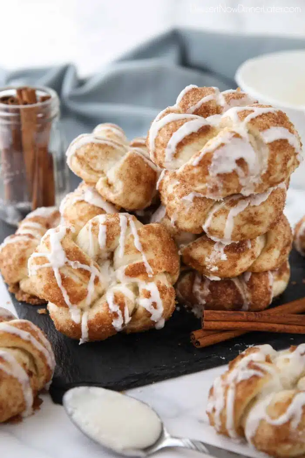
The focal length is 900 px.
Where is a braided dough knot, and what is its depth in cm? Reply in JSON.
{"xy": [106, 276], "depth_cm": 62.1}
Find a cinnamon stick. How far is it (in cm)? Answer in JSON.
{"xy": [28, 131], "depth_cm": 77.9}
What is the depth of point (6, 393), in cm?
54.7
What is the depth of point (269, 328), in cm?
63.9
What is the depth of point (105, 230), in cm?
61.6
